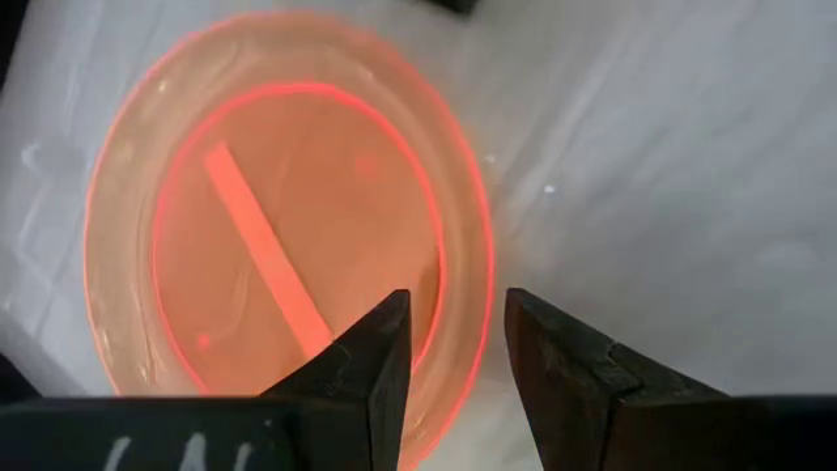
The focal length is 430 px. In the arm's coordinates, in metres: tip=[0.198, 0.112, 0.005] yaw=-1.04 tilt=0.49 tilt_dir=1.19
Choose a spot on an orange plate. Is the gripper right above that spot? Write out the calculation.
Orange plate: at (285, 198)
Where the gripper would land: (477, 303)
Error right in the image ≈ -0.071 m
Error up in the image ≈ 0.036 m
Image right, in the arm's axes = (cos(yaw), sin(yaw)) = (cos(-1.04), sin(-1.04)) = (0.506, -0.862)
Image up, in the arm's axes = (-sin(yaw), cos(yaw)) = (0.862, 0.506)
Move = error right * image right + error up * image up = -0.071 * (0.506, -0.862) + 0.036 * (0.862, 0.506) = (-0.005, 0.079) m
Target = tip + move = (0.198, 0.112) + (-0.005, 0.079) = (0.193, 0.191) m
Distance to move = sqrt((-0.005)^2 + 0.079^2) = 0.079 m
Lined up (within 0.02 m)? 0.079 >= 0.02, so no
